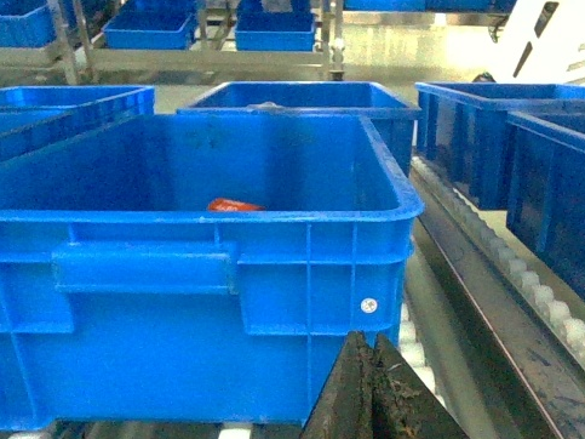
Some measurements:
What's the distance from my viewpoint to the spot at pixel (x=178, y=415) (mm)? 337mm
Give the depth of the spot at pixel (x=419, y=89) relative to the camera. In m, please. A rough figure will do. 1.08m
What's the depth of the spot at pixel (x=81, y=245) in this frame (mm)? 281mm
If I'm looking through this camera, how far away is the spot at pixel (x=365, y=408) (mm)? 75mm
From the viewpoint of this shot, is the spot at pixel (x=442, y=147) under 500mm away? No
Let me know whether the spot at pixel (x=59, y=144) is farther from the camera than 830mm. No
